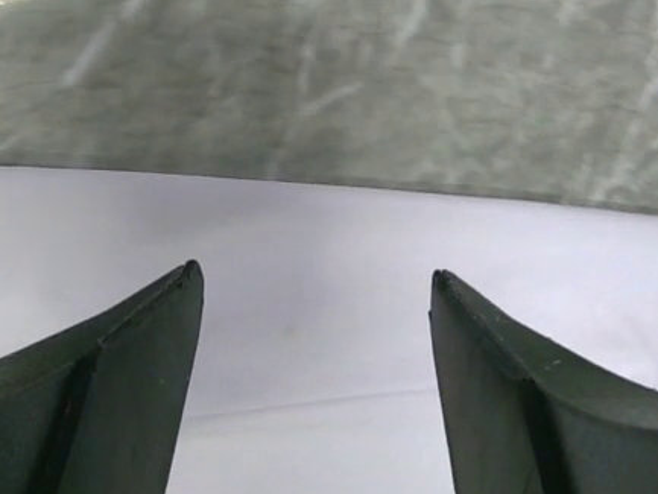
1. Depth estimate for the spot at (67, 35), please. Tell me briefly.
Relative to the camera, the spot at (67, 35) sits at a depth of 18.6 cm.
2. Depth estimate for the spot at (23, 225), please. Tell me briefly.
Relative to the camera, the spot at (23, 225) sits at a depth of 19.8 cm.
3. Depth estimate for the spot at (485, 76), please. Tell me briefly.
Relative to the camera, the spot at (485, 76) sits at a depth of 26.1 cm.
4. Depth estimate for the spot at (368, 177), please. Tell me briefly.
Relative to the camera, the spot at (368, 177) sits at a depth of 25.1 cm.
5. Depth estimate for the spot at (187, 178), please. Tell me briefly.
Relative to the camera, the spot at (187, 178) sits at a depth of 21.7 cm.
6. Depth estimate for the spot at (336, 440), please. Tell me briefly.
Relative to the camera, the spot at (336, 440) sits at a depth of 28.7 cm.
